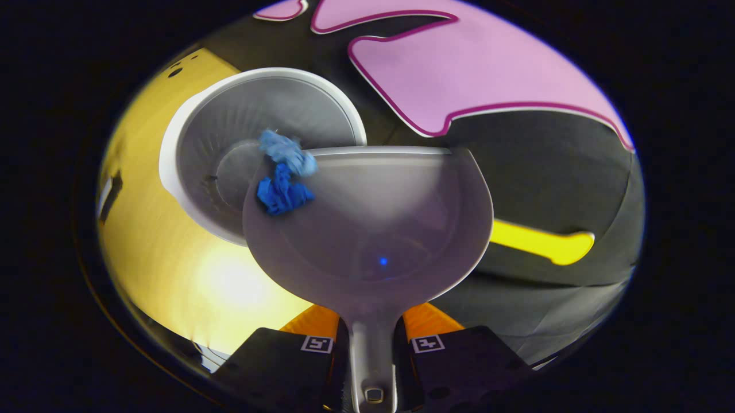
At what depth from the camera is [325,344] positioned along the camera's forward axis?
61 millimetres

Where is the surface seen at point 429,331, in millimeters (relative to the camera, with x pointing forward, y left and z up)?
(75, -33, -73)

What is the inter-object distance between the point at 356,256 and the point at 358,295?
0.042 m

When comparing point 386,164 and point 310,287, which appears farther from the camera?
point 386,164

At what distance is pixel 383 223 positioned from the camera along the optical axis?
0.165 meters

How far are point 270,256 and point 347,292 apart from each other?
68mm

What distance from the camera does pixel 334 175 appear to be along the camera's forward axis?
171 mm

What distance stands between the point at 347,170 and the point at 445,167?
0.320 feet

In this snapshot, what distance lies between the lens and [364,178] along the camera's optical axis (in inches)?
6.68

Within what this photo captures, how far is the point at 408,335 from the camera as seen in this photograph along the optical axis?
0.074m

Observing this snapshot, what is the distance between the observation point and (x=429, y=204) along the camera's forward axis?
6.53 inches

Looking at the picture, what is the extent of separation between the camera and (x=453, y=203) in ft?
0.537

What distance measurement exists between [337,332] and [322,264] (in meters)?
0.081

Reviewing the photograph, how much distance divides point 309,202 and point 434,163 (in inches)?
5.13

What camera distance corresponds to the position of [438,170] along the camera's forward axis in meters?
0.169

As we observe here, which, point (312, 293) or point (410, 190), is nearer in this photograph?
point (312, 293)

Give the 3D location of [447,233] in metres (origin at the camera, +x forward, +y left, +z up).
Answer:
(0.157, -0.073, -0.023)

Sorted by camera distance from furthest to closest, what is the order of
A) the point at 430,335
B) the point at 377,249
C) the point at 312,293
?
the point at 377,249
the point at 312,293
the point at 430,335

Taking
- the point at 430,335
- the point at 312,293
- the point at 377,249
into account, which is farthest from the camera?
the point at 377,249

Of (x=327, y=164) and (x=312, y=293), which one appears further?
(x=327, y=164)

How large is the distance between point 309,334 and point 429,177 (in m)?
0.172

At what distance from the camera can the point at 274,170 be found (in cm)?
16.2

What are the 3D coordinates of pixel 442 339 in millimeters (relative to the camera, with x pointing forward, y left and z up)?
(61, -35, -69)
